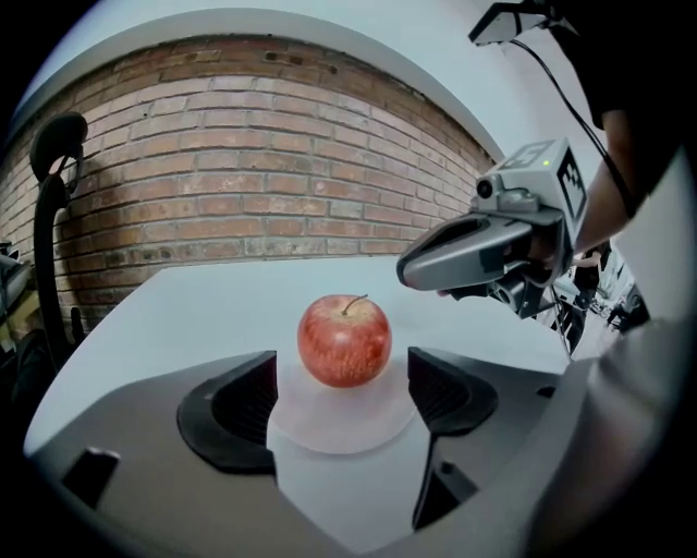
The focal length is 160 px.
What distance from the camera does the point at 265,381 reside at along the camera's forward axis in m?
0.07

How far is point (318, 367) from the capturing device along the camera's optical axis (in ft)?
0.35

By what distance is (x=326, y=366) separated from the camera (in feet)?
0.34

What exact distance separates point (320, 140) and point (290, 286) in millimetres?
419

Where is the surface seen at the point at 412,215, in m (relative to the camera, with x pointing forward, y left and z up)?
(0.631, -0.264, 0.254)

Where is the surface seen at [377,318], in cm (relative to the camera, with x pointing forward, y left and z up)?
(11.9, -2.2, -3.2)

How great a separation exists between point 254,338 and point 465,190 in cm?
110.7

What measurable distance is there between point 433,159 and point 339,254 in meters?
0.60

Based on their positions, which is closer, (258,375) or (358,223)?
(258,375)

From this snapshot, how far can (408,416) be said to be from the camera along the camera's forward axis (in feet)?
0.38

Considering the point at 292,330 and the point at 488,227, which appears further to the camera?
the point at 292,330

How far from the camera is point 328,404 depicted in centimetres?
12.3

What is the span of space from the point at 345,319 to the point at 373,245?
512mm

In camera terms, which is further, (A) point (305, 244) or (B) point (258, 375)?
(A) point (305, 244)

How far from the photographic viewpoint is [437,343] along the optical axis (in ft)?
0.68

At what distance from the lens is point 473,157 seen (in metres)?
0.69

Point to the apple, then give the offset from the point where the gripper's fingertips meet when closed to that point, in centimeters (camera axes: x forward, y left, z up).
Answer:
[343,340], offset (-0.6, 1.1, 1.1)

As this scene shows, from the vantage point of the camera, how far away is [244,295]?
0.888 feet

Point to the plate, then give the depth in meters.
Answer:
(338, 422), 0.109 meters
